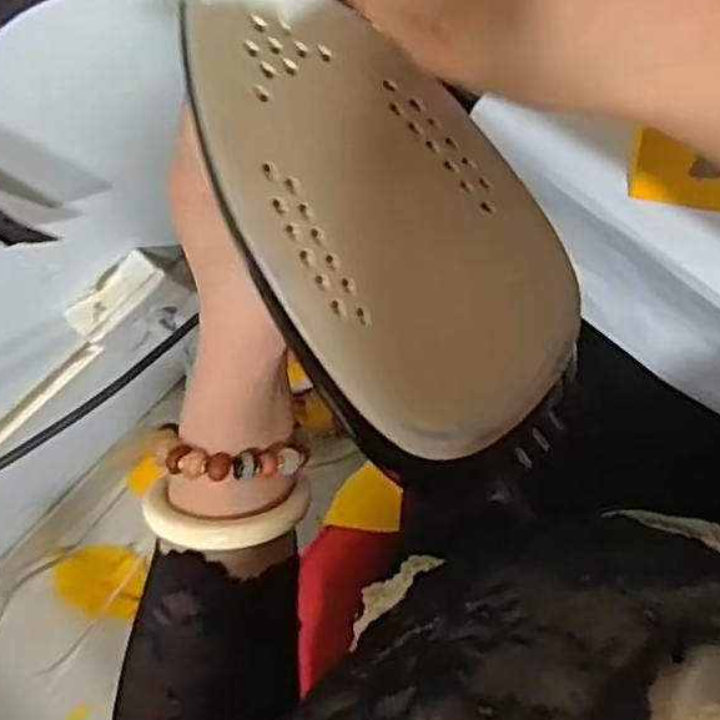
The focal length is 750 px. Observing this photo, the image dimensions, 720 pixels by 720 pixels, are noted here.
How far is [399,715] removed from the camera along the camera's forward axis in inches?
11.72

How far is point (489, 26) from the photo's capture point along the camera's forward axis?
0.20 meters

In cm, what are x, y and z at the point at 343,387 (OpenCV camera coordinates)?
(-0.3, 0.6, 28.0)

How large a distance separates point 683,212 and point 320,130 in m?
0.28

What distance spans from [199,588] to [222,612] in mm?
17

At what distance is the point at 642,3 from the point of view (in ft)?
0.70

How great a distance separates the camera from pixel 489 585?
345mm

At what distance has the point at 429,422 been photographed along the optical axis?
0.29m

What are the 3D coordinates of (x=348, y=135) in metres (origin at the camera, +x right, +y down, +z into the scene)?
(-0.003, -0.085, 0.271)

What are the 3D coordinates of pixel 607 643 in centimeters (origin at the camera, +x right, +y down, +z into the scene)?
(9.5, 9.9, 30.2)

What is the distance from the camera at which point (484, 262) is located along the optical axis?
0.29 m

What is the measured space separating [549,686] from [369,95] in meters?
0.22

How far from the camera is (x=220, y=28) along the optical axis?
9.83 inches

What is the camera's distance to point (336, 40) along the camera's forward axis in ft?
0.87

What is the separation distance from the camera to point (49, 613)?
127.1 centimetres

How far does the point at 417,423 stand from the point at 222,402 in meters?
0.11

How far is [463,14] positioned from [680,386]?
39.5 cm

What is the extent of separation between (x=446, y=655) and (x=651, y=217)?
28.5cm
